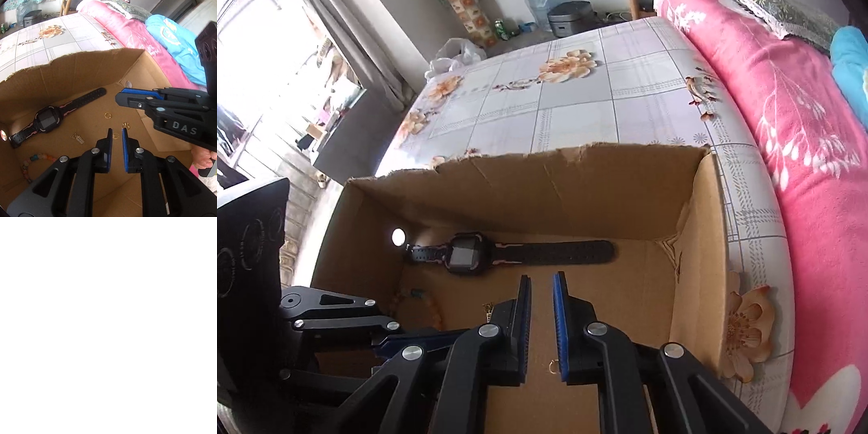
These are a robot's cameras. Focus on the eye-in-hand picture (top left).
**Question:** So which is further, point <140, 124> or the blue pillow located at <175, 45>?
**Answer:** blue pillow located at <175, 45>

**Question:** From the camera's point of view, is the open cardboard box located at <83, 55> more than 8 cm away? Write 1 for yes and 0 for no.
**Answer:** 1

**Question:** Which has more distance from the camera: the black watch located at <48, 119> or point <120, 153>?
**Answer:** point <120, 153>

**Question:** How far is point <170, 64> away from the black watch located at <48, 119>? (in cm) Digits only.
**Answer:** 48.9

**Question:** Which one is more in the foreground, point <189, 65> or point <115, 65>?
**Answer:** point <115, 65>

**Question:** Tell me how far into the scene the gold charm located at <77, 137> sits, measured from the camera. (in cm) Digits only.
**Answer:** 17.7

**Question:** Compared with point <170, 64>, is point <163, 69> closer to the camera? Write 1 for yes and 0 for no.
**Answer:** 1

